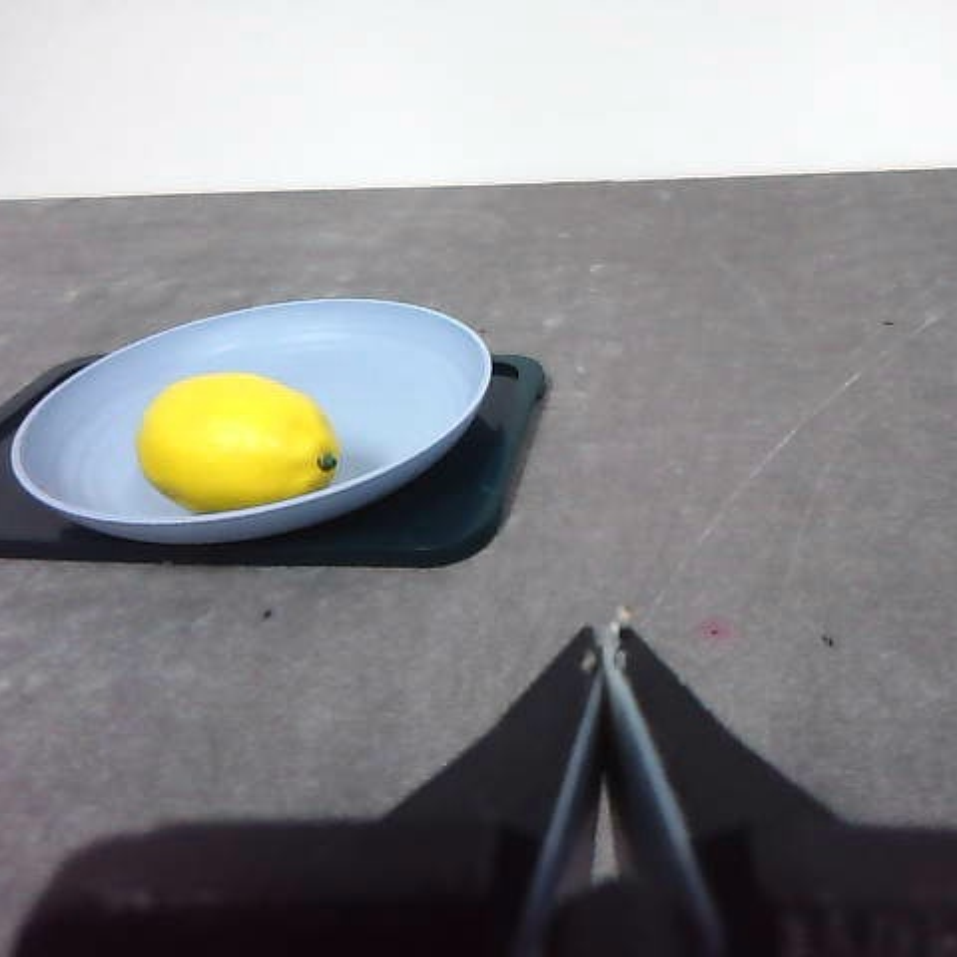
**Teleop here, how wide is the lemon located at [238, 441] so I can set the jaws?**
About 6.9cm.

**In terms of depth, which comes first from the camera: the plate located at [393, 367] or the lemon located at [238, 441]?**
The lemon.

